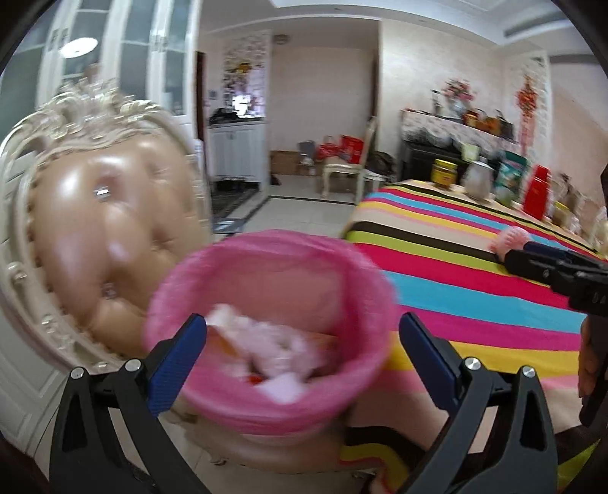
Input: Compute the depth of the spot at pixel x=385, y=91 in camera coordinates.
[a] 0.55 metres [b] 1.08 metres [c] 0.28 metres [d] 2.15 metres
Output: [d]
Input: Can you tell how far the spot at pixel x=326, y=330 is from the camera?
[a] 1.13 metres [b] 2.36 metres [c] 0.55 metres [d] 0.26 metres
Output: [d]
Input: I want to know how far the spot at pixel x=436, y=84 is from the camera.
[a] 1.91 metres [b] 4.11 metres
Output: [a]
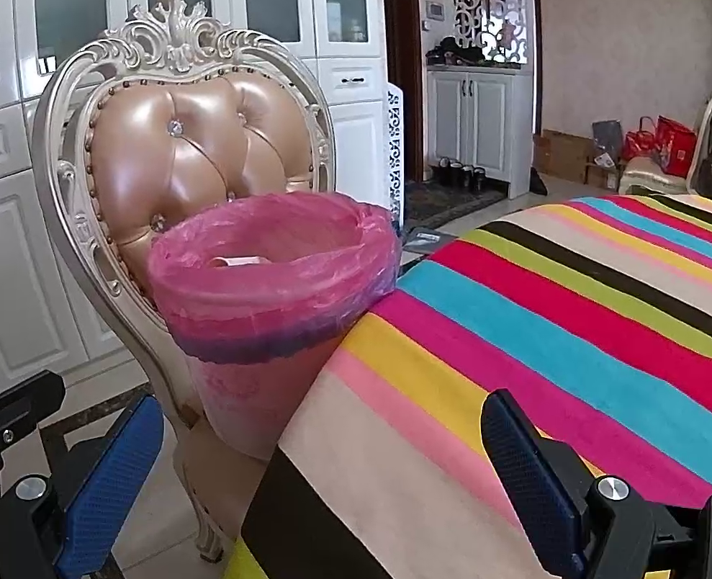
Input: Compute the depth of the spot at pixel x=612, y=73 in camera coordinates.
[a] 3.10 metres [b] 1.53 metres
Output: [a]
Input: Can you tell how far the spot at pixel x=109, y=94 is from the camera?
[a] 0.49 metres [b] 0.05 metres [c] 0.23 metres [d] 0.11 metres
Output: [a]
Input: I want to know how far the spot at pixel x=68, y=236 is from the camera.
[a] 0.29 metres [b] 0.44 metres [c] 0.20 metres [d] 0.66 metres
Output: [b]
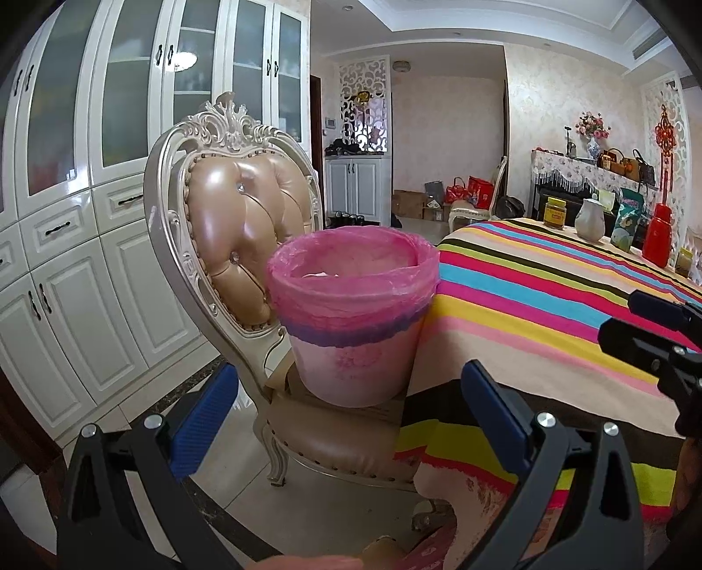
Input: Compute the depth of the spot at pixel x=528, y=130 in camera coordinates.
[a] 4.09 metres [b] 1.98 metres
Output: [b]
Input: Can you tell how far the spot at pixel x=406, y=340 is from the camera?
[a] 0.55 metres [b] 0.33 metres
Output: [b]
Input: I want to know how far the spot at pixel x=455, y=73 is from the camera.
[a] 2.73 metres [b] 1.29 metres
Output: [a]
